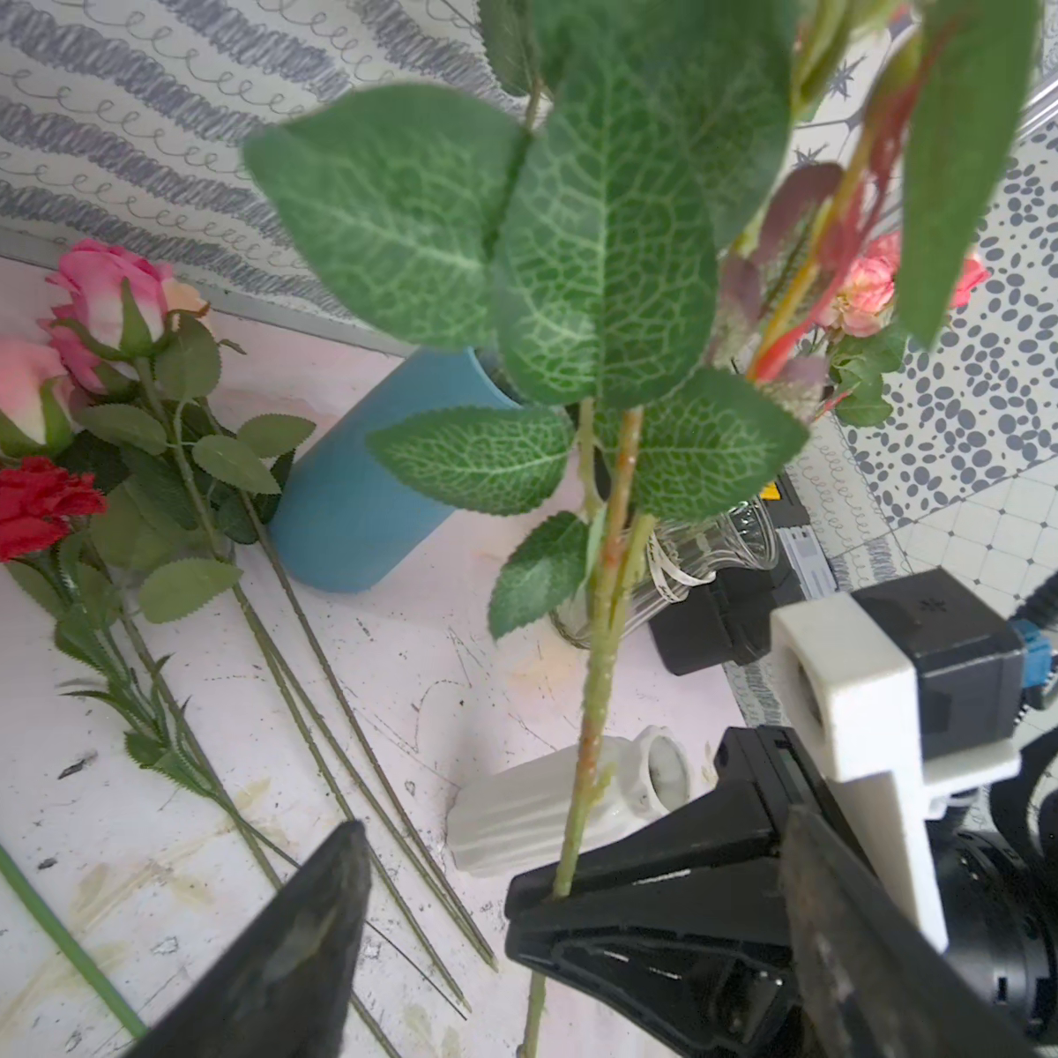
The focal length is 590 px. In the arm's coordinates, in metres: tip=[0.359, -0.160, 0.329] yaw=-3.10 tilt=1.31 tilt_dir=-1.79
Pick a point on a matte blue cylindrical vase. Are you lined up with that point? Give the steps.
Matte blue cylindrical vase: at (352, 519)
Spot straight below the gripper: (81, 1003)
Error right in the picture: about 0.018 m
Error up in the picture: about 0.219 m
Picture right, in the arm's axes = (cos(yaw), sin(yaw)) = (cos(-3.10), sin(-3.10)) = (-0.999, -0.042)
Picture up, in the arm's axes = (-sin(yaw), cos(yaw)) = (0.042, -0.999)
Move = error right * picture right + error up * picture up = 0.018 * (-0.999, -0.042) + 0.219 * (0.042, -0.999) = (-0.009, -0.220) m
Goal = tip + move = (0.359, -0.160) + (-0.009, -0.220) = (0.350, -0.380) m
Length of the move = sqrt((-0.009)^2 + (-0.220)^2) = 0.220 m
Lined up (within 0.02 m)? 0.220 >= 0.02, so no
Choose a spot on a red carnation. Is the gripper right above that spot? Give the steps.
Red carnation: at (4, 516)
Spot straight below the gripper: (81, 1003)
Error right in the picture: about -0.120 m
Error up in the picture: about 0.153 m
Picture right, in the arm's axes = (cos(yaw), sin(yaw)) = (cos(-3.10), sin(-3.10)) = (-0.999, -0.042)
Picture up, in the arm's axes = (-sin(yaw), cos(yaw)) = (0.042, -0.999)
Move = error right * picture right + error up * picture up = -0.120 * (-0.999, -0.042) + 0.153 * (0.042, -0.999) = (0.126, -0.148) m
Goal = tip + move = (0.359, -0.160) + (0.126, -0.148) = (0.485, -0.308) m
Length of the move = sqrt(0.126^2 + (-0.148)^2) = 0.194 m
Lined up (within 0.02 m)? 0.194 >= 0.02, so no
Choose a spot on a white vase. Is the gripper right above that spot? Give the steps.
White vase: at (510, 809)
Spot straight below the gripper: (81, 1003)
Error right in the picture: about 0.177 m
Error up in the picture: about 0.099 m
Picture right, in the arm's axes = (cos(yaw), sin(yaw)) = (cos(-3.10), sin(-3.10)) = (-0.999, -0.042)
Picture up, in the arm's axes = (-sin(yaw), cos(yaw)) = (0.042, -0.999)
Move = error right * picture right + error up * picture up = 0.177 * (-0.999, -0.042) + 0.099 * (0.042, -0.999) = (-0.173, -0.106) m
Goal = tip + move = (0.359, -0.160) + (-0.173, -0.106) = (0.186, -0.266) m
Length of the move = sqrt((-0.173)^2 + (-0.106)^2) = 0.203 m
Lined up (within 0.02 m)? 0.203 >= 0.02, so no
